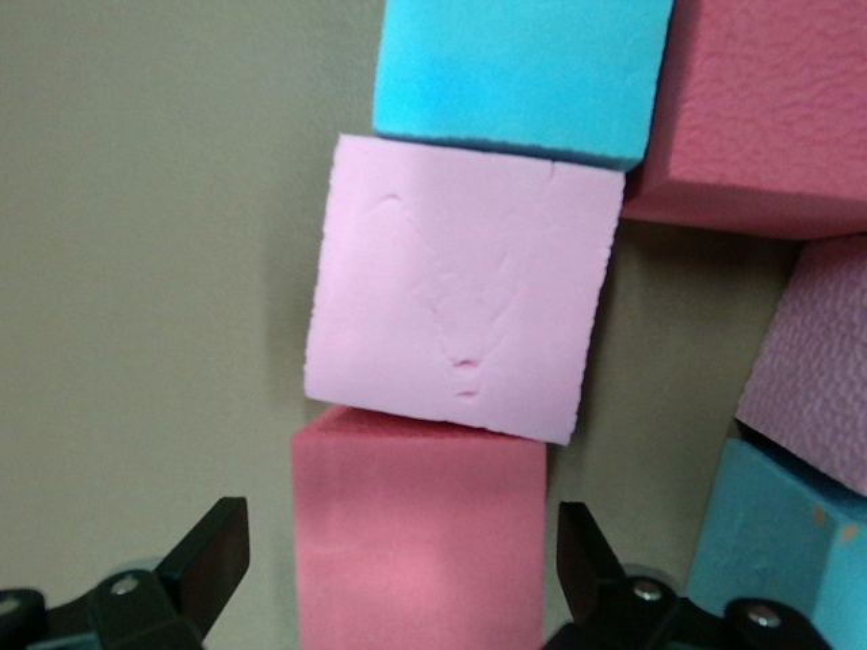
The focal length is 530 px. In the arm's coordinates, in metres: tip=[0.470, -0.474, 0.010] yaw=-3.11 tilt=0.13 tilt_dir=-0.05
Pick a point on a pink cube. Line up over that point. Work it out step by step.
Pink cube: at (461, 285)
Where the gripper would land: (404, 529)
Error right in the picture ≈ 0.021 m
Error up in the picture ≈ 0.075 m
Picture right, in the arm's axes = (cos(yaw), sin(yaw)) = (cos(-3.11), sin(-3.11)) = (-1.000, -0.032)
Picture up, in the arm's axes = (-sin(yaw), cos(yaw)) = (0.032, -1.000)
Move = error right × picture right + error up × picture up = 0.021 × (-1.000, -0.032) + 0.075 × (0.032, -1.000) = (-0.019, -0.076) m
Target = tip + move = (0.470, -0.474) + (-0.019, -0.076) = (0.451, -0.550) m
Distance to move = √((-0.019)² + (-0.076)²) = 0.078 m
Lined up already (within 0.02 m)? 0.078 ≥ 0.02, so no
